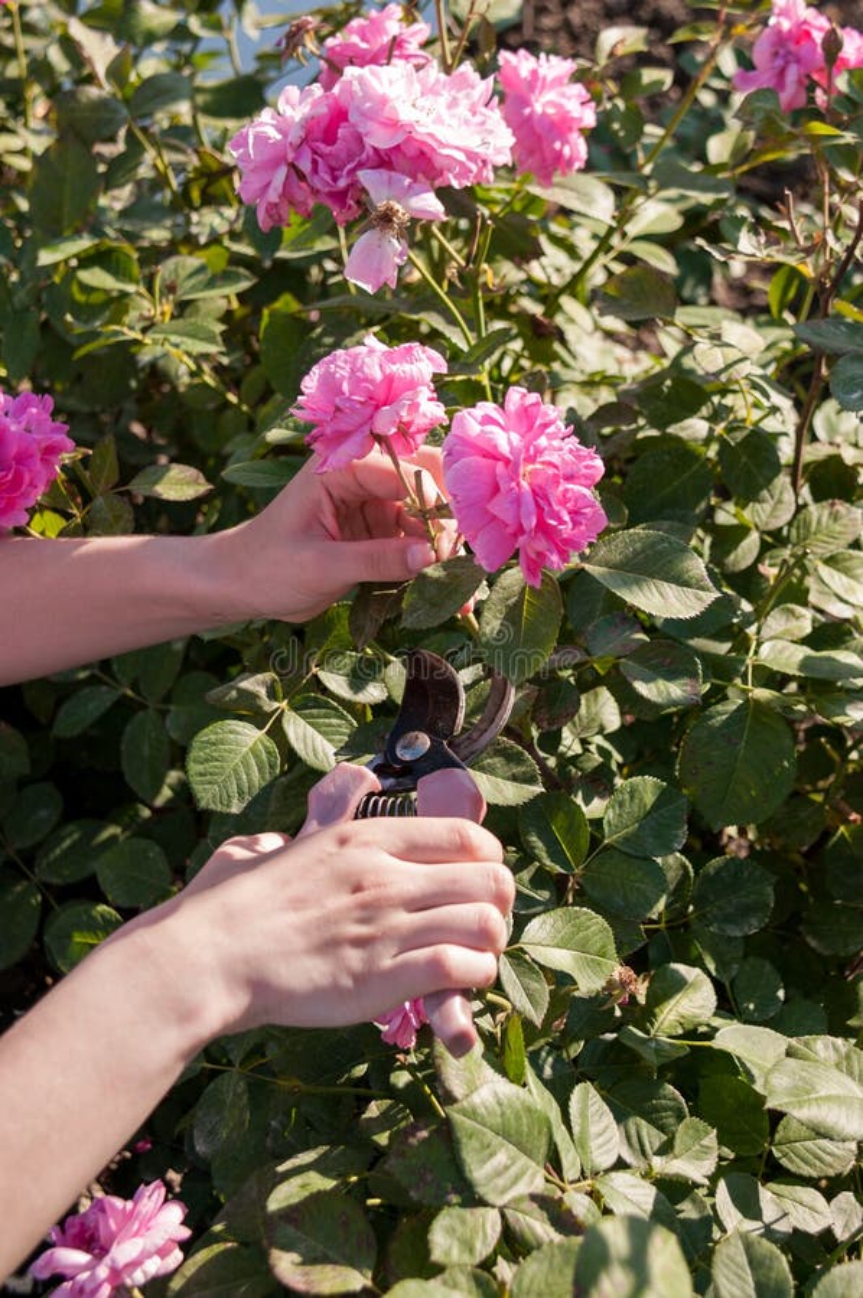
[request] If you measured the green leaf seen at 653,573 with a tape, what would you get along its longest side?
Options: 1.7 inches | 3.5 inches | 5.0 inches | 2.5 inches
[reply] 2.5 inches
[request] If you measured the pruning shears seen at 407,773 with a tape, what would you get along its longest side?
Options: 7.1 inches | 10.4 inches
[reply] 7.1 inches
[request] Would a 3 inches slot accommodate the green leaf seen at 653,573 widthwise?
Options: Yes | No
[reply] Yes
[request] If I drew a straight line from the green leaf seen at 653,573 to the pruning shears seen at 407,773, how long would it be?
Options: 3.4 inches | 1.8 inches | 6.3 inches
[reply] 6.3 inches
[request] Say the depth of the pruning shears seen at 407,773.
Options: 12.2 inches | 34.5 inches | 57.9 inches | 20.5 inches
[reply] 34.5 inches
